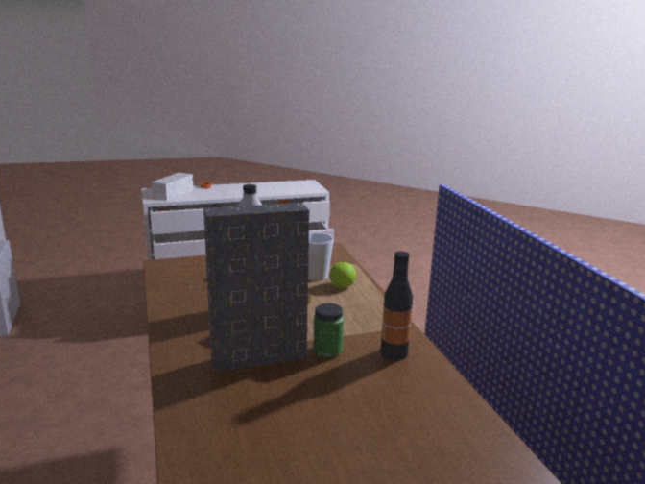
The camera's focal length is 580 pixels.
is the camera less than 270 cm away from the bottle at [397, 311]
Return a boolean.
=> true
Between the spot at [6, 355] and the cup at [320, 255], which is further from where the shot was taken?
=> spot at [6, 355]
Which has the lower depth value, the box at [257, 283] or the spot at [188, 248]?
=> box at [257, 283]
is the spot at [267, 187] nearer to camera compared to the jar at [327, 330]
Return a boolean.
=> false
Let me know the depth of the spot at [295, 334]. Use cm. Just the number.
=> 118
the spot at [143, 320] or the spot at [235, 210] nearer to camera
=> spot at [235, 210]
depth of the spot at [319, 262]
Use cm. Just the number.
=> 155
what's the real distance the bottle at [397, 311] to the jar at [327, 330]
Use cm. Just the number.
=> 15
